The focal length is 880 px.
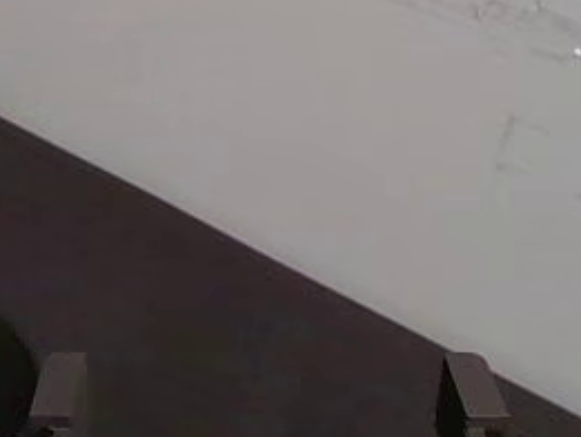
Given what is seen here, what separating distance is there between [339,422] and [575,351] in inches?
5.12

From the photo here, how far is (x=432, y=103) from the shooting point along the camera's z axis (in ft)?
1.273

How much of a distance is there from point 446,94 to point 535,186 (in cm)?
5.7

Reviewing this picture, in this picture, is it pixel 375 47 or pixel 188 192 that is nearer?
pixel 375 47

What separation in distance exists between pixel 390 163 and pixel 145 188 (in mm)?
125

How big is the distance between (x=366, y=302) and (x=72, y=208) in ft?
0.491

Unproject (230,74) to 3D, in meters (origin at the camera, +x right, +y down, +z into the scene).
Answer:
(-0.028, -0.068, 0.405)

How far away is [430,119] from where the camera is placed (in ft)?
1.284

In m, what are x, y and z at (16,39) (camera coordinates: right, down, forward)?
(-0.137, -0.090, 0.425)

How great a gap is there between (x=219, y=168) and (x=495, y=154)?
13.0 centimetres

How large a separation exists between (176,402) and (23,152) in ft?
0.527

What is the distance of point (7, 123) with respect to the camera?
44.2 centimetres

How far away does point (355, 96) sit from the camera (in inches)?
15.56

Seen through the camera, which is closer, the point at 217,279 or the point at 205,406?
the point at 205,406

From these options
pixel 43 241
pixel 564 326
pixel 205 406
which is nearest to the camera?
pixel 205 406

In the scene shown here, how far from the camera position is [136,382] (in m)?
0.337

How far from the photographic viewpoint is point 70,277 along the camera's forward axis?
14.46 inches

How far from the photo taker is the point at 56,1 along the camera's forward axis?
0.410 m

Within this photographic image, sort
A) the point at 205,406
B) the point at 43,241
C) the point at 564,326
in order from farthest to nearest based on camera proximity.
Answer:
1. the point at 564,326
2. the point at 43,241
3. the point at 205,406

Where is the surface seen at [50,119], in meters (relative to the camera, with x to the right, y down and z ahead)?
(-0.123, -0.051, 0.440)

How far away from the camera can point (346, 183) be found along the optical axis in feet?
1.365

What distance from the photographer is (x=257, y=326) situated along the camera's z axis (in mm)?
390

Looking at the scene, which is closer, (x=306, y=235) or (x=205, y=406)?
(x=205, y=406)
